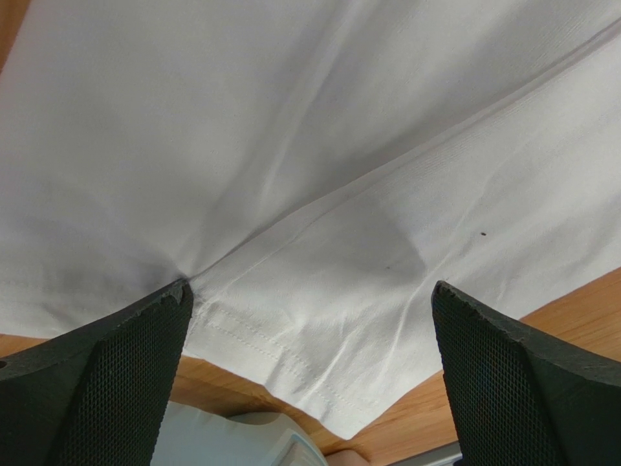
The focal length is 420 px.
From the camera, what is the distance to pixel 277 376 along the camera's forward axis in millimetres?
192

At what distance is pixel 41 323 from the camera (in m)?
0.143

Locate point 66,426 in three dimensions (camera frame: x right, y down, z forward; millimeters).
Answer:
(-44, 35, 75)

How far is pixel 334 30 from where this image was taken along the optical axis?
0.314 ft

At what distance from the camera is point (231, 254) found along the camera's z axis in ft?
0.463

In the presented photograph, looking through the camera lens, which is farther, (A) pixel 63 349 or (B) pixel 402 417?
(B) pixel 402 417

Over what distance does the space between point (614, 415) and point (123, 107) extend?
0.114 metres

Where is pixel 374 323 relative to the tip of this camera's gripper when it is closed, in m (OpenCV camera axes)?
(0.027, 0.018, 0.028)

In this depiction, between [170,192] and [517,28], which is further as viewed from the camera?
[170,192]

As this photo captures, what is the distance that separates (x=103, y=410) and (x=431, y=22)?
0.370 ft

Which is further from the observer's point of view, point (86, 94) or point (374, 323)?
point (374, 323)

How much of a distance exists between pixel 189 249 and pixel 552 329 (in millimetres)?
185

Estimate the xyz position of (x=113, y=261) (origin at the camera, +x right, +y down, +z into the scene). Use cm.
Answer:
(-6.4, 0.9, 13.7)

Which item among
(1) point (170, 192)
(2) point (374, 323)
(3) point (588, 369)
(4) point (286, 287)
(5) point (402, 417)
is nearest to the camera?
(3) point (588, 369)

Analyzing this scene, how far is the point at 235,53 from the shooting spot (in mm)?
96

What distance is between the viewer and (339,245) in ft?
0.473

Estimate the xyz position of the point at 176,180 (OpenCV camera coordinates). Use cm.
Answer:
(-3.8, -1.5, 11.9)

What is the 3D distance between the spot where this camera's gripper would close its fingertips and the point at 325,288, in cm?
1.1

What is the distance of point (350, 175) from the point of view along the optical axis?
4.96 inches

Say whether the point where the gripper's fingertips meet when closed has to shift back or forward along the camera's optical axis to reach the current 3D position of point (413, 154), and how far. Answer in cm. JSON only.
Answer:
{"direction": "back", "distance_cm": 2.6}

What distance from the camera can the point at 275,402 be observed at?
234mm

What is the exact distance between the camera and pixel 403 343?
0.627 ft

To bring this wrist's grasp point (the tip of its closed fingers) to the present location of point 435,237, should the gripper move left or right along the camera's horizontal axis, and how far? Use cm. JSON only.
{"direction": "right", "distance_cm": 4.4}

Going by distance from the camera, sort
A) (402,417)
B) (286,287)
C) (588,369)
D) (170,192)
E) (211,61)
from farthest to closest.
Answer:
(402,417) > (286,287) > (170,192) > (211,61) > (588,369)

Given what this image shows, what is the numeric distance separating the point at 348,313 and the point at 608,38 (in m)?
0.120

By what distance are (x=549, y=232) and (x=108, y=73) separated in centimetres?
15.0

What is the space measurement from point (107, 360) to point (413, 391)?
199 millimetres
